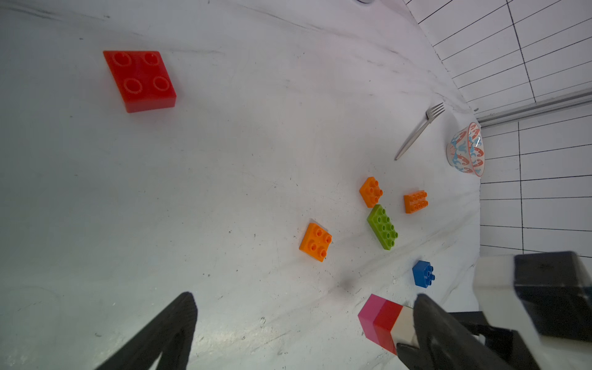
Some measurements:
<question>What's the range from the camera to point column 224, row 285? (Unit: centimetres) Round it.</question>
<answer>18 cm</answer>
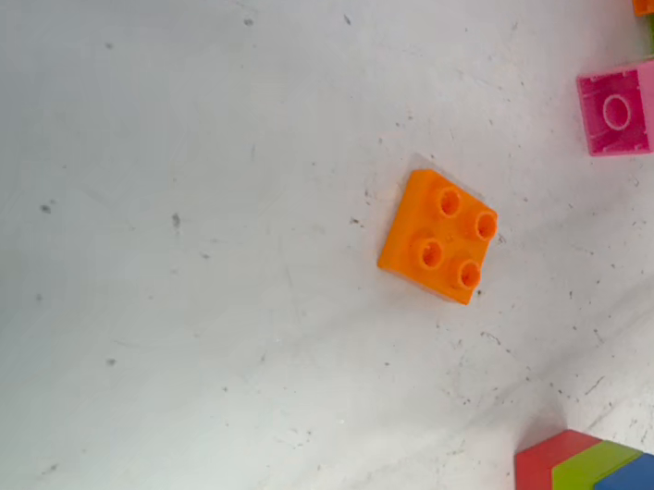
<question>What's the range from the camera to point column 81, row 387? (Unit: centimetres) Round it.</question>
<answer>16 cm</answer>
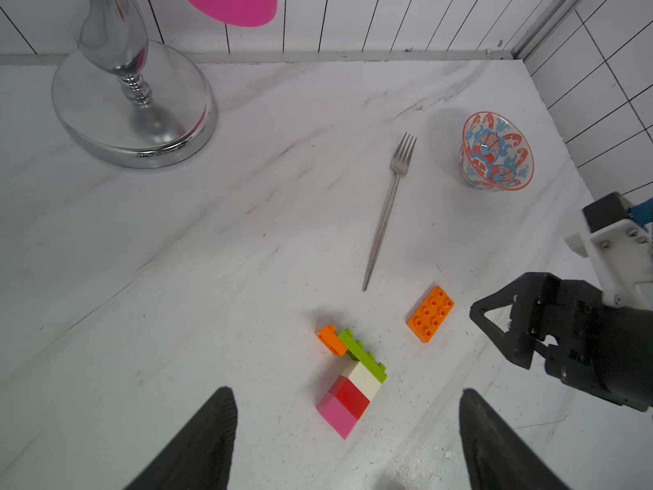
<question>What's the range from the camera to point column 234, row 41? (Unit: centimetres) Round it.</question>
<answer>38 cm</answer>
